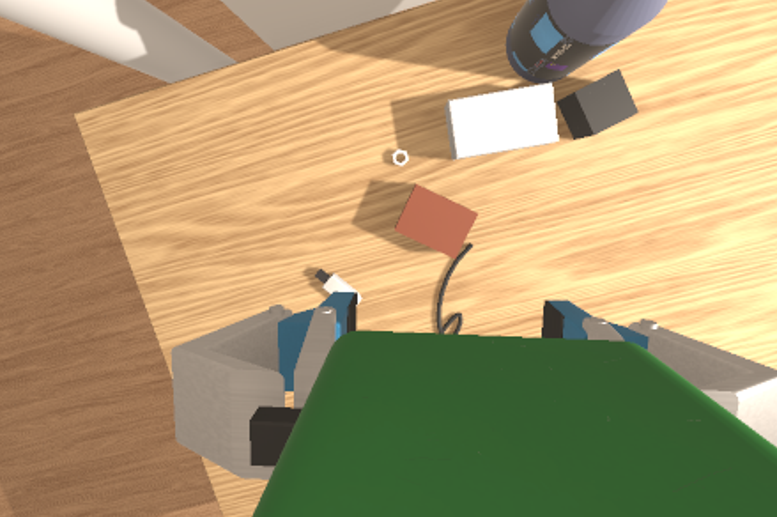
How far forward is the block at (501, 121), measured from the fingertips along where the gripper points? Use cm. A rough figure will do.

17

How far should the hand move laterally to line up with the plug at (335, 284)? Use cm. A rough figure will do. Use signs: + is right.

-8

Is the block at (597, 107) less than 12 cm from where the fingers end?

No.

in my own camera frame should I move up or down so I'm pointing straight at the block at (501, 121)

up

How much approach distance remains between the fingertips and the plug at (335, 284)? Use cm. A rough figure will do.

19

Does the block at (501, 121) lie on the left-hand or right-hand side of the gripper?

right

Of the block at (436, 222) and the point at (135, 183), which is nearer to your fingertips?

block at (436, 222)

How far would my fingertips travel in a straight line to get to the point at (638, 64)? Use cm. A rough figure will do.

31

